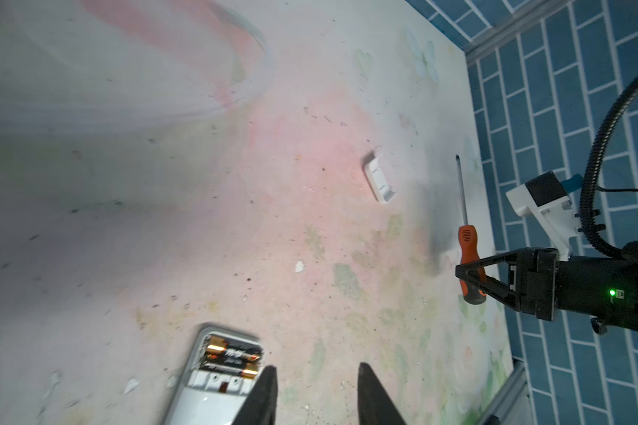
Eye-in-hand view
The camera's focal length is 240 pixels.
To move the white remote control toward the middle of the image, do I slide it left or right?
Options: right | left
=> right
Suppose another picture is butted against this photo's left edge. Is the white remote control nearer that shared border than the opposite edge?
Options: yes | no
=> yes
